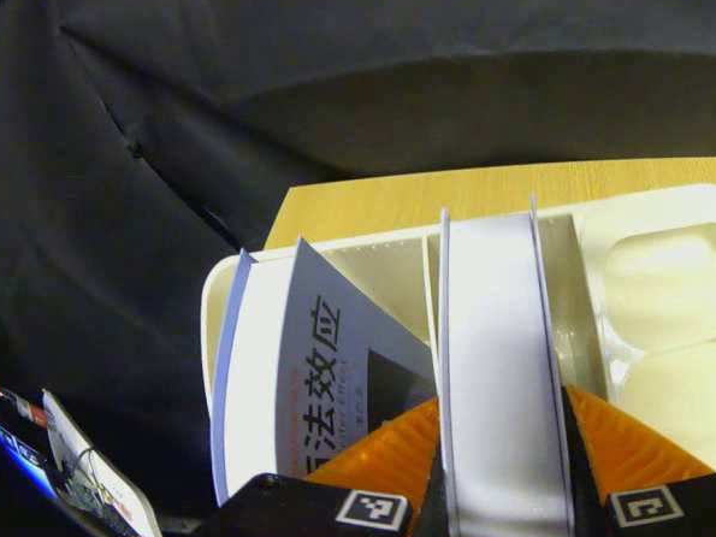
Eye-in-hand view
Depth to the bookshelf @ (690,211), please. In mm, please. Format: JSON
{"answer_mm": 136}

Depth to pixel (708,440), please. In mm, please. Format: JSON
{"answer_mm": 107}

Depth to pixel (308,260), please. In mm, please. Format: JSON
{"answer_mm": 153}

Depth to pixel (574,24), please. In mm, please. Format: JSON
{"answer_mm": 229}

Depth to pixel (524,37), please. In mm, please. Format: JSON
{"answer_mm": 262}

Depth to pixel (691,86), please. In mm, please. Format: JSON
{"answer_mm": 222}

